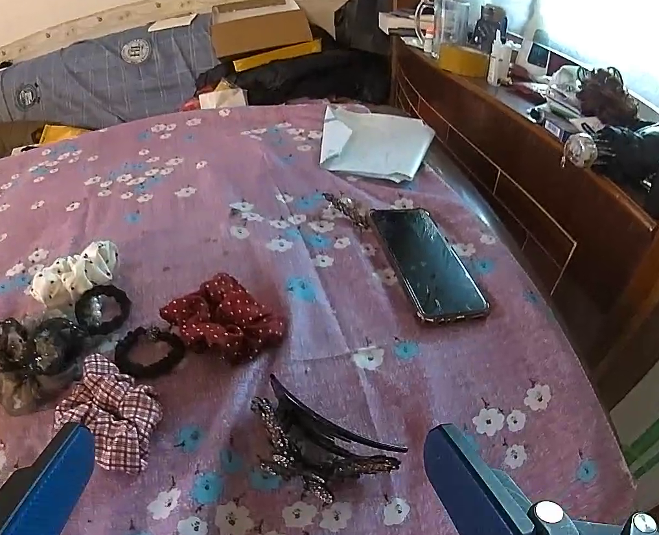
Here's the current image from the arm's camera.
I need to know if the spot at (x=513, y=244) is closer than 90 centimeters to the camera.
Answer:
Yep
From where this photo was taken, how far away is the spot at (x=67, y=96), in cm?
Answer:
136.3
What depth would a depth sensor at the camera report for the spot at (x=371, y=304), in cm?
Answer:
35.3
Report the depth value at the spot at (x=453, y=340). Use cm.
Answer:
32.8
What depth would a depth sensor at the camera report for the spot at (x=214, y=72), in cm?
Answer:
134.0
